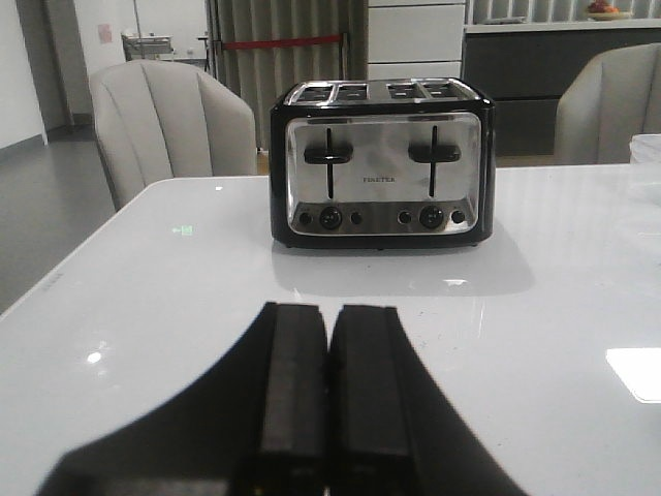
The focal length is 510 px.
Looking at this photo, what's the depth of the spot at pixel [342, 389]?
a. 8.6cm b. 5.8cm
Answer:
a
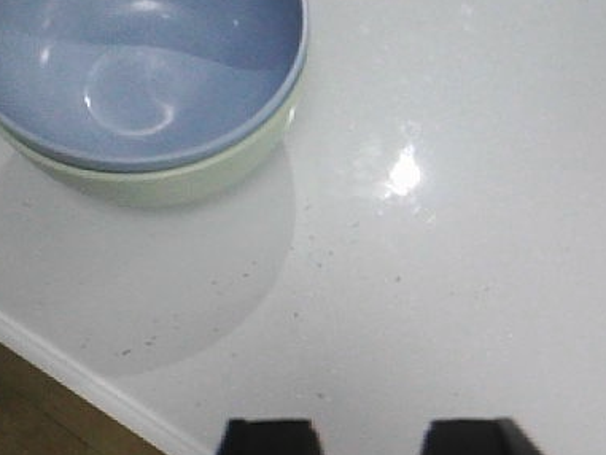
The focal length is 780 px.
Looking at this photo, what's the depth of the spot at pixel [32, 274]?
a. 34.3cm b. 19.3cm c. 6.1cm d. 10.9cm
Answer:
a
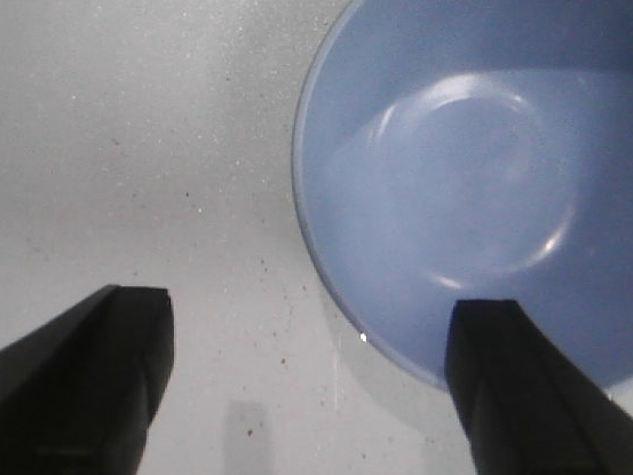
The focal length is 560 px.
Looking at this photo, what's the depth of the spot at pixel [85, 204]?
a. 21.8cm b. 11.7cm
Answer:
a
